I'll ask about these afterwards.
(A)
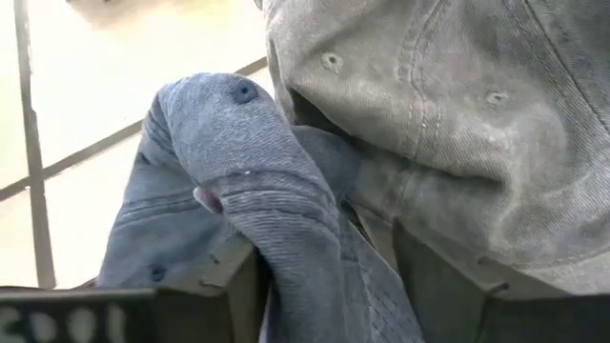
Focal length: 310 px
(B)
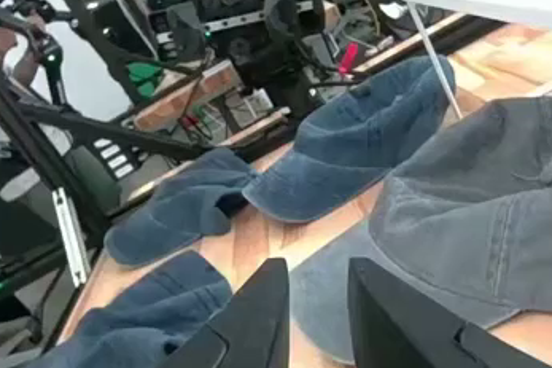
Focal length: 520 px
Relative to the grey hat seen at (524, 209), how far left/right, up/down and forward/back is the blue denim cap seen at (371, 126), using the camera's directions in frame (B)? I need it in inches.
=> left 1.8, up 3.0, forward 8.6
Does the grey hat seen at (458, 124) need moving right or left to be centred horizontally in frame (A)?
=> left
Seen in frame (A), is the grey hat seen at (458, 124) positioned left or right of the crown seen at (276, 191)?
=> right
